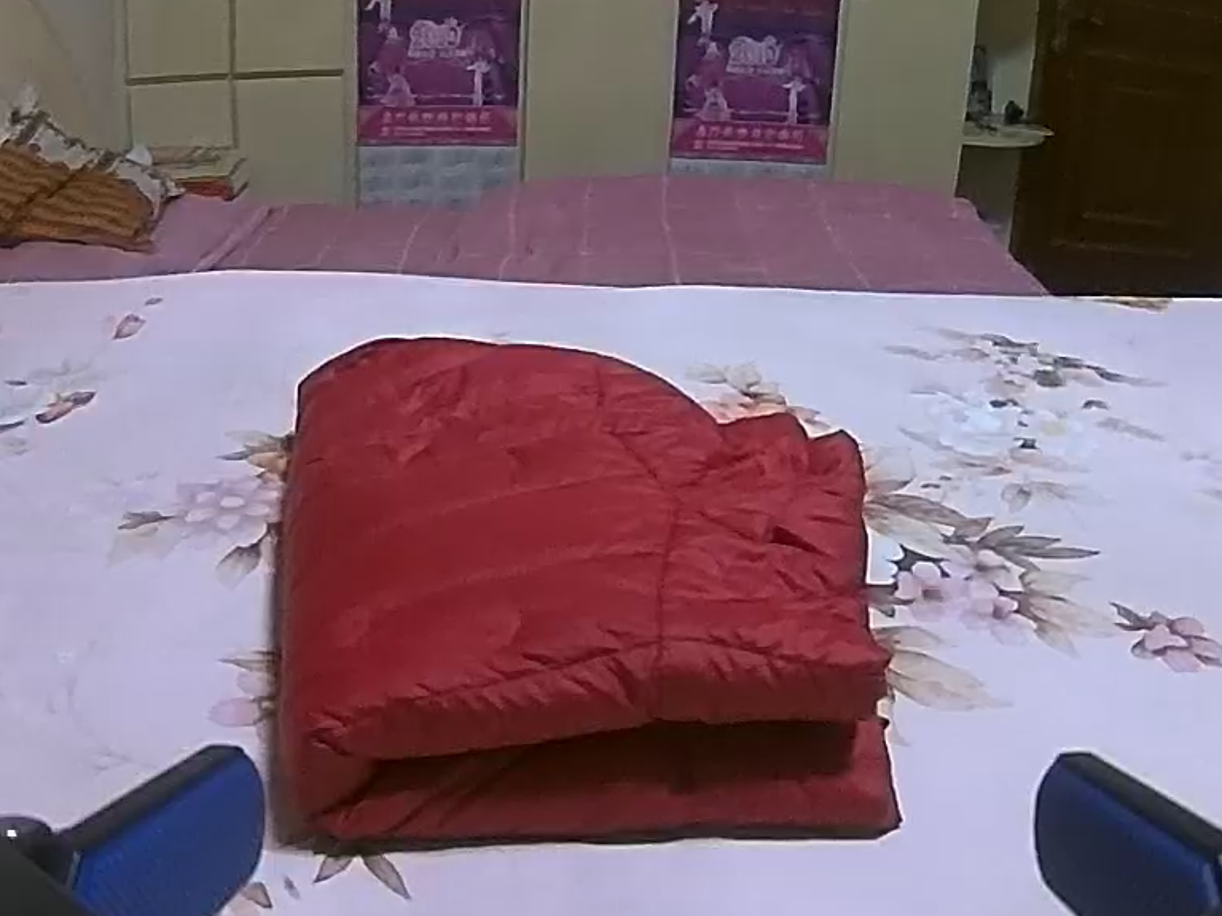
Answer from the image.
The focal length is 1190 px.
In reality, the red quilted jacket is 8.3 inches wide.
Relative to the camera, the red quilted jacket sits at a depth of 14.8 inches.
